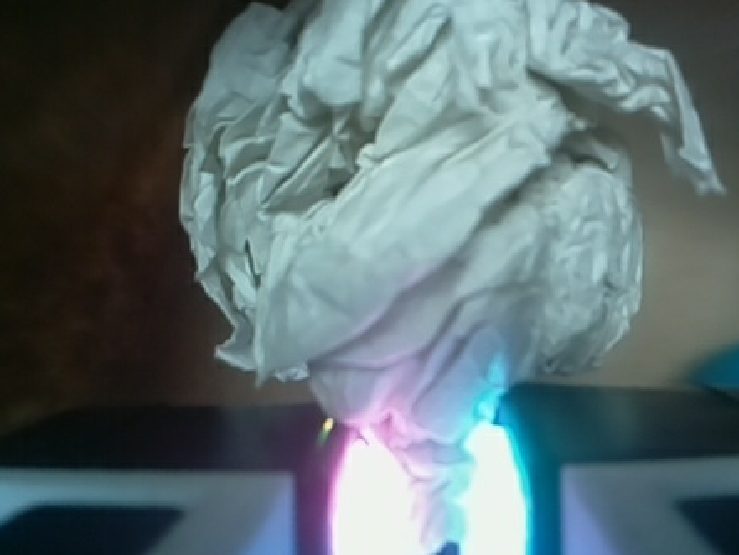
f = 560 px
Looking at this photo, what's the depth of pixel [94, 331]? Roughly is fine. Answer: Around 14 cm.
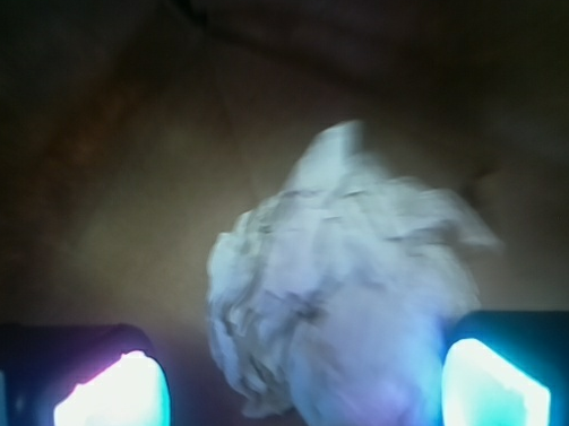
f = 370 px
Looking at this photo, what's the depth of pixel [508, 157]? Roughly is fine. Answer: Around 10 cm.
